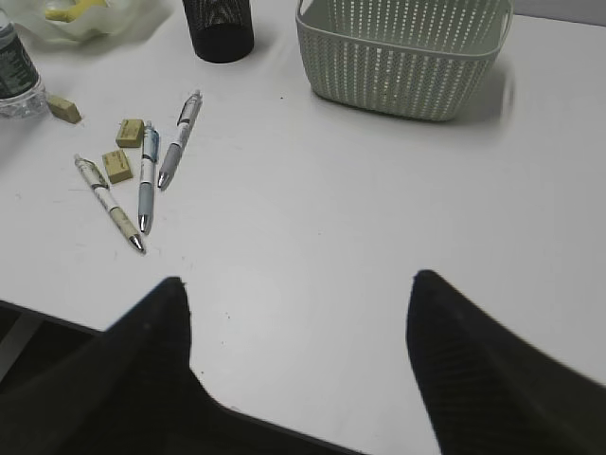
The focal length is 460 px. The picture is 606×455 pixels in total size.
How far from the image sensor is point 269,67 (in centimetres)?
56.5

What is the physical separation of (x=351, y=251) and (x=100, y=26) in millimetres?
438

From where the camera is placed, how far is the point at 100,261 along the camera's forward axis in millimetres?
398

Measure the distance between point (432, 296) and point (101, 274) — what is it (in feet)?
1.15

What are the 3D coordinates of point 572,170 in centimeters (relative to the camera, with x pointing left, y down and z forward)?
(-25.7, -3.8, 45.0)

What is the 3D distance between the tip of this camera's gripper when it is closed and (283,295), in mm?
257

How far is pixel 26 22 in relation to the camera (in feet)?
1.80

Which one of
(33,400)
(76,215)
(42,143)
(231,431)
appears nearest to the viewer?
(33,400)

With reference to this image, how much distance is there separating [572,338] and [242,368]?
24.4 centimetres

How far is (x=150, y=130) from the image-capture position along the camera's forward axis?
486 millimetres

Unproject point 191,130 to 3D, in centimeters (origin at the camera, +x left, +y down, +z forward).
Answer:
(12.1, -8.5, 49.8)

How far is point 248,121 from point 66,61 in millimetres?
259

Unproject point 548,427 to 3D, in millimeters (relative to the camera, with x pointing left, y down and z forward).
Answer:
(-31, 28, 60)

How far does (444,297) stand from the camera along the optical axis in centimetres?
10.2

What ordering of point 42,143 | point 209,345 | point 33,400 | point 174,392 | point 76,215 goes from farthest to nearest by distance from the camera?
1. point 42,143
2. point 76,215
3. point 209,345
4. point 174,392
5. point 33,400

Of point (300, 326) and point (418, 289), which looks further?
point (300, 326)

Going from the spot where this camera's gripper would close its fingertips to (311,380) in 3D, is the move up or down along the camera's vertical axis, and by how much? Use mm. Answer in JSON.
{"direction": "down", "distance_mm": 96}

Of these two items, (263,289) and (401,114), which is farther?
(401,114)

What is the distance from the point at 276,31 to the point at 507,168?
1.126ft

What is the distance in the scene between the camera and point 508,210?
1.381 ft

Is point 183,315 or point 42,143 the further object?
point 42,143

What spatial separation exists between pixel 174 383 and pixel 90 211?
14.47 inches

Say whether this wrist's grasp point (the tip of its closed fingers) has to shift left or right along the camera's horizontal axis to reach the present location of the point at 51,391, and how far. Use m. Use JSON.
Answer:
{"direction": "left", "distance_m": 0.037}

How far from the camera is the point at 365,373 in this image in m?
0.33

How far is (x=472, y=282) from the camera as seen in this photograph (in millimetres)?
377

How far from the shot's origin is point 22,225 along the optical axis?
0.42 metres

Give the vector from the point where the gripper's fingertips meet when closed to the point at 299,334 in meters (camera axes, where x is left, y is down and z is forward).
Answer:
(0.003, 0.069, 0.232)
